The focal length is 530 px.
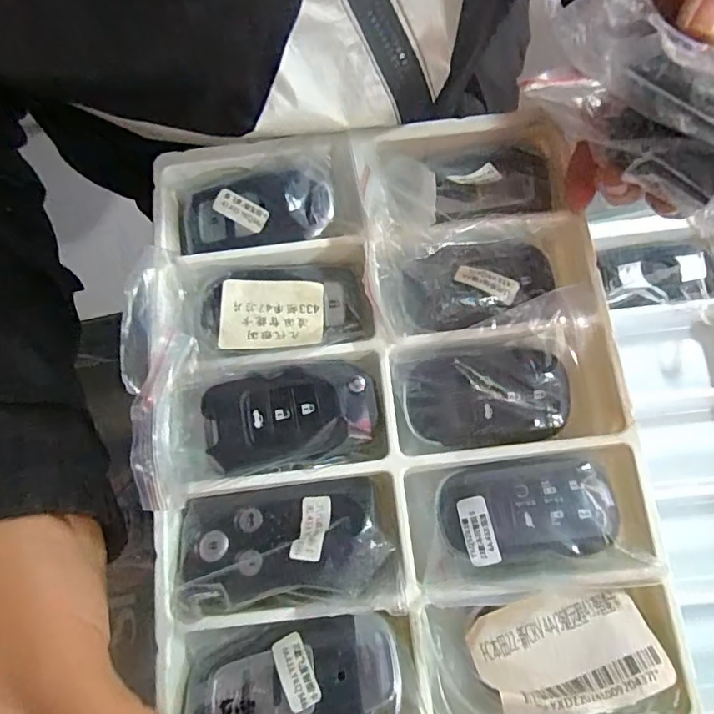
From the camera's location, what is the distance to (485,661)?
0.163 meters

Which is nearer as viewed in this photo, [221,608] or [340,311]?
[221,608]

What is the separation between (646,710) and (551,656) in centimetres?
3.4

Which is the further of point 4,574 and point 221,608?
point 221,608

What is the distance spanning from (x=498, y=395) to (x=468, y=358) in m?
0.018

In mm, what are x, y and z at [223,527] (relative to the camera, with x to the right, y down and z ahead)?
(-48, 62, 189)

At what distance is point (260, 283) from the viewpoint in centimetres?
21.4

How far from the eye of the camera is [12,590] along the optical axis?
0.146 m

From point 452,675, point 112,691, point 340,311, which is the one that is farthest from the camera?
point 340,311

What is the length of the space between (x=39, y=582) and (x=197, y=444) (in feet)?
0.206

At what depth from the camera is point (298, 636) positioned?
0.173m

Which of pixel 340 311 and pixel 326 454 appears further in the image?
pixel 340 311

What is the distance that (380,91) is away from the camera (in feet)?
0.706

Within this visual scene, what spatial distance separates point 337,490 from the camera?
0.186 metres

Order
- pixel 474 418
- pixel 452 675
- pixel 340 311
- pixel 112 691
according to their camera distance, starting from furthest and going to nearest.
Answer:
1. pixel 340 311
2. pixel 474 418
3. pixel 452 675
4. pixel 112 691

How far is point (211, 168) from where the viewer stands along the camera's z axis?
0.769ft

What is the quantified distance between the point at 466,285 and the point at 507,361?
33 millimetres

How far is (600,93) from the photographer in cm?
16.8

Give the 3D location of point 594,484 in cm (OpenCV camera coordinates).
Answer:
(8.3, 4.5, 17.7)

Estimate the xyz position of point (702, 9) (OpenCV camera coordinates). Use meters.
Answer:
(0.095, -0.095, 0.149)

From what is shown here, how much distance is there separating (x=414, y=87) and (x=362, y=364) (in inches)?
4.54

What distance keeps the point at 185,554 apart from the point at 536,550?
12.2 centimetres

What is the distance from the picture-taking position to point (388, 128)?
0.230 metres
